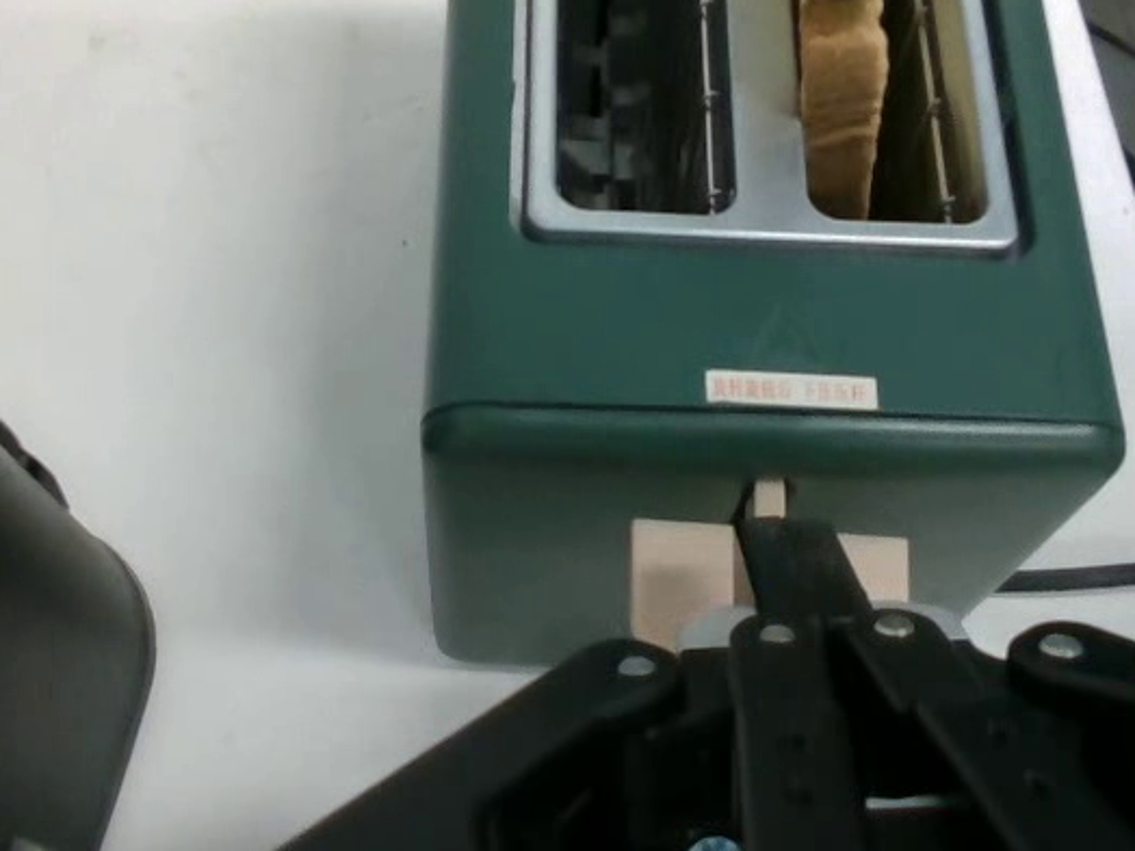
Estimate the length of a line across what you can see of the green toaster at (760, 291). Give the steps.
Actual span ~ 12.1 cm
Edges: (434, 291), (1094, 291)
Apparent span = 1094 - 434 = 660 px
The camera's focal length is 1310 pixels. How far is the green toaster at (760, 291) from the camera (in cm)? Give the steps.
Depth = focal length * actual span / apparent span = 1310 * 12.1 / 660 = 24.0 cm
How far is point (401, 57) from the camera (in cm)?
45.9
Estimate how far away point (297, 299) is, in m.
0.41
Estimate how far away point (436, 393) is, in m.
0.23
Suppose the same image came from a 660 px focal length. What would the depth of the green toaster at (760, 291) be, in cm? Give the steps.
Depth = focal length * actual span / apparent span = 660 * 12.1 / 660 = 12.1 cm
